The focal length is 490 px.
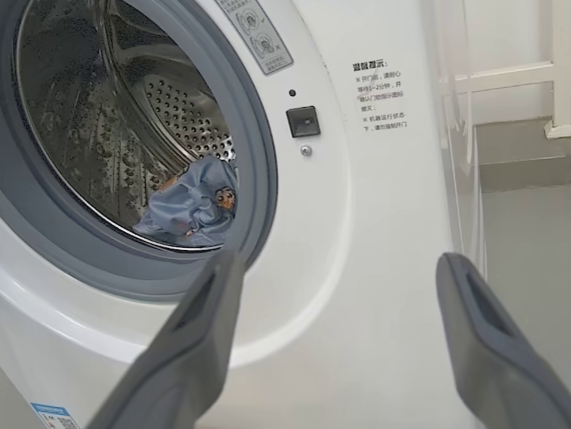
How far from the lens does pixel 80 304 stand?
538mm

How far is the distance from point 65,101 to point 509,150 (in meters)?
0.83

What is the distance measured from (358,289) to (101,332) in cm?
31.0

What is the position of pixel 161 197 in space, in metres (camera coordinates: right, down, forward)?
(-0.139, -0.020, 0.573)

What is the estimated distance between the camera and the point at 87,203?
1.834ft

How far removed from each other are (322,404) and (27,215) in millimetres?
337

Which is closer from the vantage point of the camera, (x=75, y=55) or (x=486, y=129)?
(x=75, y=55)

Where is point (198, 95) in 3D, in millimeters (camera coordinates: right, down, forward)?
(-124, -173, 716)

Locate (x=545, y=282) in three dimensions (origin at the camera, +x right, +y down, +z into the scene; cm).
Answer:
(41.5, 10.9, 75.1)

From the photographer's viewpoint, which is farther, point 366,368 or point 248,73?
point 366,368

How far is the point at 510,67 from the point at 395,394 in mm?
835

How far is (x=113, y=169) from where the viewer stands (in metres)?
0.70

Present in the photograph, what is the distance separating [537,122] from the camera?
103.6cm

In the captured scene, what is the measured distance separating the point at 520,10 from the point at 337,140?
2.742 ft

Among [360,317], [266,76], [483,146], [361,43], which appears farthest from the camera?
[483,146]

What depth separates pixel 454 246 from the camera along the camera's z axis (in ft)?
1.13

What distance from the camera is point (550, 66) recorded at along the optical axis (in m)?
0.93

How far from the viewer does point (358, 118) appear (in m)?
0.31

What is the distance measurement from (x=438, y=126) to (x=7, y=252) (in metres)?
0.46

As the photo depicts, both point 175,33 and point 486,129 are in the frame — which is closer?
point 175,33

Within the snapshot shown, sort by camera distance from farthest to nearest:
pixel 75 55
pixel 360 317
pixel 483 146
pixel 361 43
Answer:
pixel 483 146 > pixel 75 55 > pixel 360 317 > pixel 361 43

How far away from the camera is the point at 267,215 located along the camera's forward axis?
39.9cm

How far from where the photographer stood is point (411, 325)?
378 millimetres
